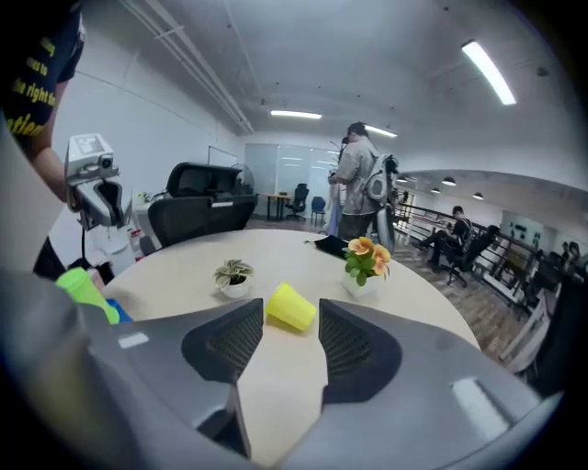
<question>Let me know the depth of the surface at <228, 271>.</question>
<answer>~0.26 m</answer>
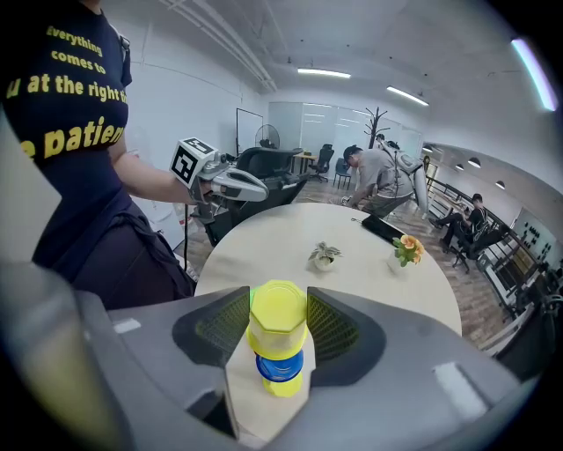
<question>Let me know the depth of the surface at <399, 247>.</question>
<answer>~0.34 m</answer>
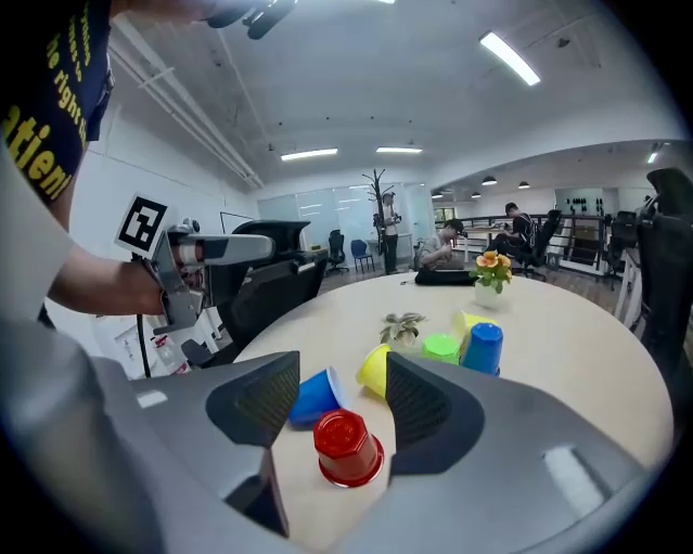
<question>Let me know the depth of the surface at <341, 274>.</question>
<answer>~4.20 m</answer>
